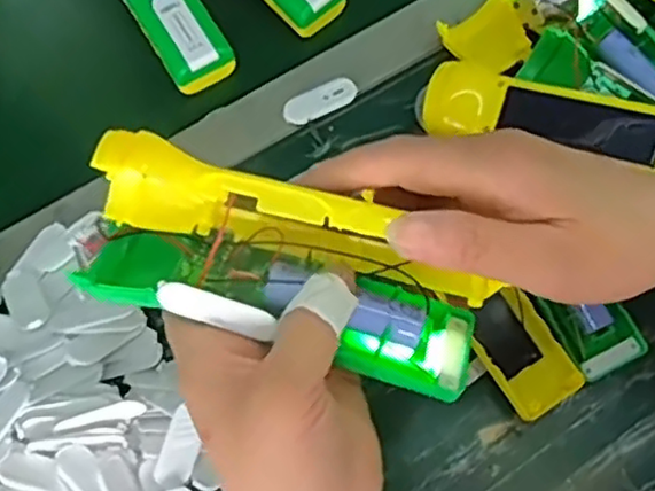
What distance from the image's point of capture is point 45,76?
0.532 meters

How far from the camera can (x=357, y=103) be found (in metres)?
0.490

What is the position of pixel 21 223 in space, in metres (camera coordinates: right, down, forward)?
(-0.194, -0.014, 0.481)

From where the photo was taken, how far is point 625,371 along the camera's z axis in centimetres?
42.2

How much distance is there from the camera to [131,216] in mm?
310

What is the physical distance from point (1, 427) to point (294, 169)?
22.2 cm

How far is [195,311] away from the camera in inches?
11.63

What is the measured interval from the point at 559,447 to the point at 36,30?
1.471 ft

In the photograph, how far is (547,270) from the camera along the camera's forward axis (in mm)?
267

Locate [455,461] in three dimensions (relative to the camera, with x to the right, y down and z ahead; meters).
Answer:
(0.072, 0.121, 0.418)

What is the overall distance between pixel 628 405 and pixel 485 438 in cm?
8.3

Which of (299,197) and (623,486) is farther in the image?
(623,486)

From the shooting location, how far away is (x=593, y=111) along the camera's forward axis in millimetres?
422

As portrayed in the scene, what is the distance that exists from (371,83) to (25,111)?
24.0 cm

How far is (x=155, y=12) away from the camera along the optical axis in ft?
1.608

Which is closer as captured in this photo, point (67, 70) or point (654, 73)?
point (654, 73)

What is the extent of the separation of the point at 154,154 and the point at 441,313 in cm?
13.7

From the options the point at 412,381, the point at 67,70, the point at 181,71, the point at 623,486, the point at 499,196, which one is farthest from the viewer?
the point at 67,70

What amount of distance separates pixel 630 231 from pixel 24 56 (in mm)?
441

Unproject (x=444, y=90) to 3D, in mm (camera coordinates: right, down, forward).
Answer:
(72, -96, 462)

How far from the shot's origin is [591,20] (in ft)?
1.512

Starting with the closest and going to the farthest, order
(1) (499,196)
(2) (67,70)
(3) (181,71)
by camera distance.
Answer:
(1) (499,196) → (3) (181,71) → (2) (67,70)

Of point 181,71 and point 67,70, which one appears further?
point 67,70
